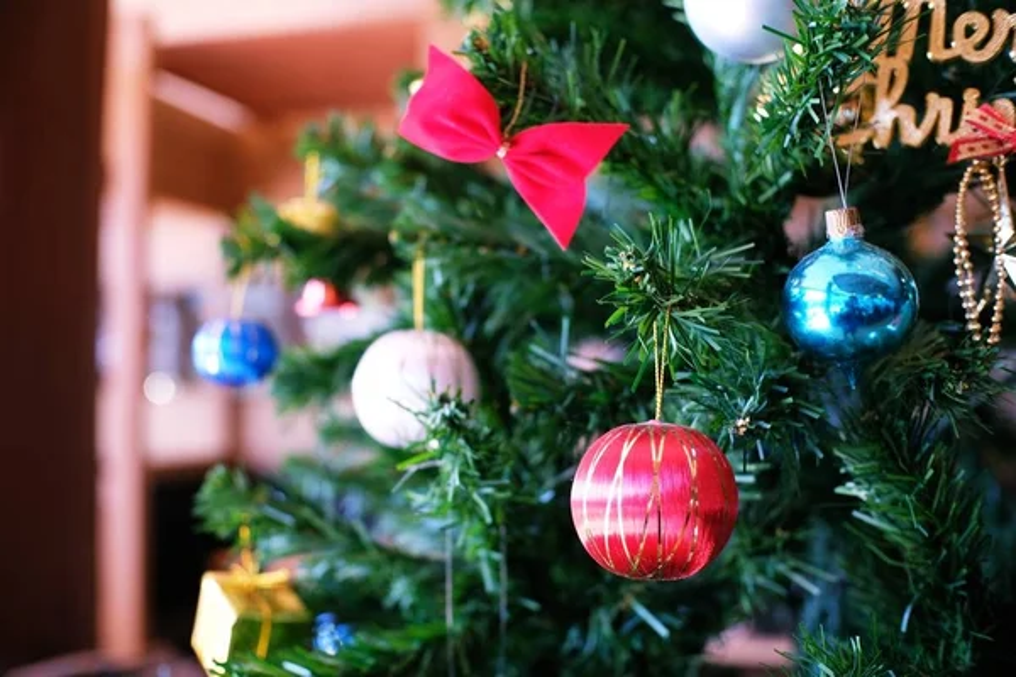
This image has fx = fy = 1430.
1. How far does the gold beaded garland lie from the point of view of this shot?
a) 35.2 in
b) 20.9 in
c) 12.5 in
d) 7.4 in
b
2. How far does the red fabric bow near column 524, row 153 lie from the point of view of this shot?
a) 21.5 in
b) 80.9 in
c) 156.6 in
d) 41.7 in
a
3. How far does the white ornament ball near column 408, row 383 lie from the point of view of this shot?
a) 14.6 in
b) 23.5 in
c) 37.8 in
b
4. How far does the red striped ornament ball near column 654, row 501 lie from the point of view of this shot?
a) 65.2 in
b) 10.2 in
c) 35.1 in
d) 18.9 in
d
